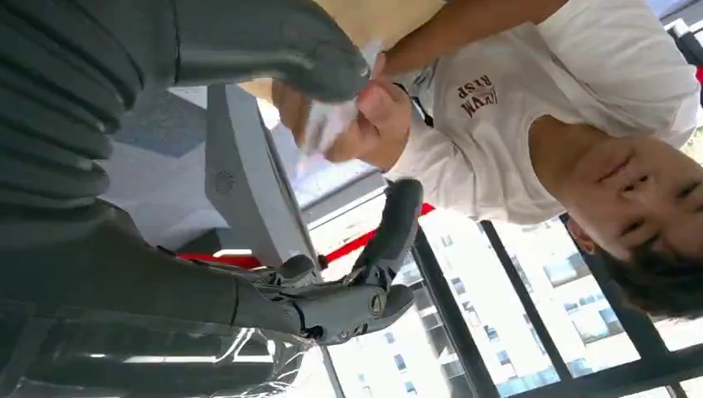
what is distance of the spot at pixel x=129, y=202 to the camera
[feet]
approx. 6.5 feet

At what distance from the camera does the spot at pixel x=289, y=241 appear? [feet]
approx. 4.5 feet

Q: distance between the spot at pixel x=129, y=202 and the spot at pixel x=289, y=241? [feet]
approx. 3.9 feet

